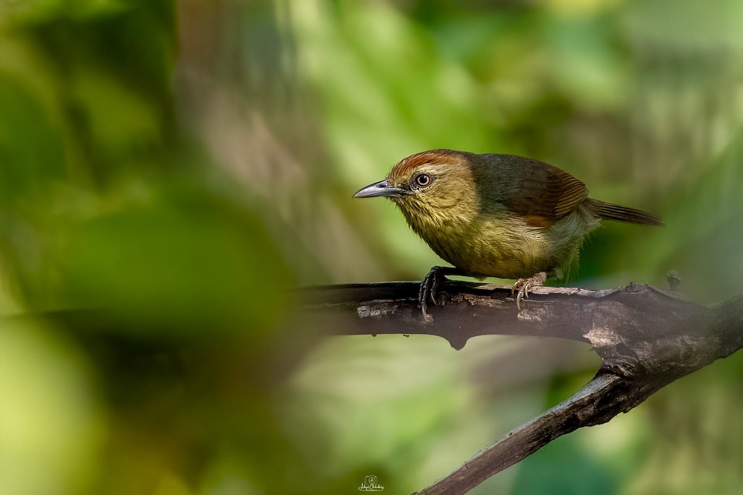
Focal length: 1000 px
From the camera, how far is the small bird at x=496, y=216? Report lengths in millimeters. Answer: 354 millimeters.
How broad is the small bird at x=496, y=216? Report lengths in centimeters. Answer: Probably around 4.3 centimeters.
